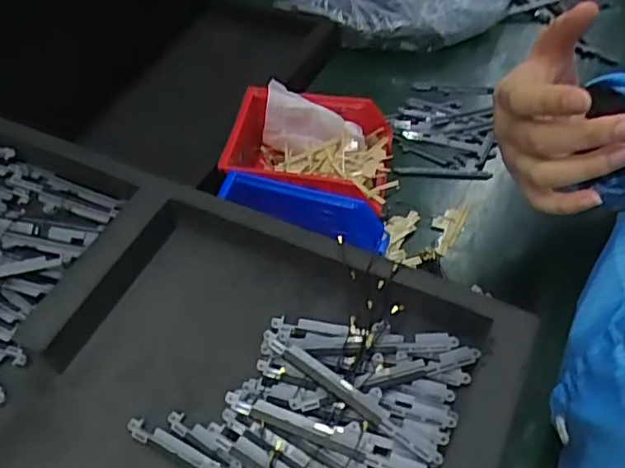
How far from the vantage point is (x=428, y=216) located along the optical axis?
548mm

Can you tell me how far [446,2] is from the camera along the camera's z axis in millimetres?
673

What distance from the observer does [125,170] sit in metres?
0.347

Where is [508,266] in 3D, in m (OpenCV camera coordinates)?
(0.169, 0.028, 0.501)

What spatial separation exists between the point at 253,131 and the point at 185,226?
250mm

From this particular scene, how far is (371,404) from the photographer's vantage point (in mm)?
261

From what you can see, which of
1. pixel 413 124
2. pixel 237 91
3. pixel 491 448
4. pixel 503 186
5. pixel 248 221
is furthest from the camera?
pixel 237 91

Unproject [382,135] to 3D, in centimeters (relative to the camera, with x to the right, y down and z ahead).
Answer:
(6.7, -9.4, 55.6)

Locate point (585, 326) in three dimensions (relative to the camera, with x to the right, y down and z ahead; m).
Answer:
(0.157, 0.053, 0.335)

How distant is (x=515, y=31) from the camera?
72.6 cm

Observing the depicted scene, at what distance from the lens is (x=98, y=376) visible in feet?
0.966

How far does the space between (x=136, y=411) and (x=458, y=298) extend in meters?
0.165

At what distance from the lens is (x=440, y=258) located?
1.677 ft

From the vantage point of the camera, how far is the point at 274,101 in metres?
0.529

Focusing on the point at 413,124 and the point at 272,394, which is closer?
the point at 272,394

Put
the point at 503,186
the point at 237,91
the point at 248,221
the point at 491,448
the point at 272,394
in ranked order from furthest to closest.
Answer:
1. the point at 237,91
2. the point at 503,186
3. the point at 248,221
4. the point at 272,394
5. the point at 491,448

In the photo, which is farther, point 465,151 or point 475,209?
point 465,151

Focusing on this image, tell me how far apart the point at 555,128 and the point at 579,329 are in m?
0.118

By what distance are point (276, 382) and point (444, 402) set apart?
8.0cm

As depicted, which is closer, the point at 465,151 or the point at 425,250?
the point at 425,250

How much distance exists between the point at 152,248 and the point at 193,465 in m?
0.133

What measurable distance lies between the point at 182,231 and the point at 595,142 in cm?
23.9

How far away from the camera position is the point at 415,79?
27.14 inches
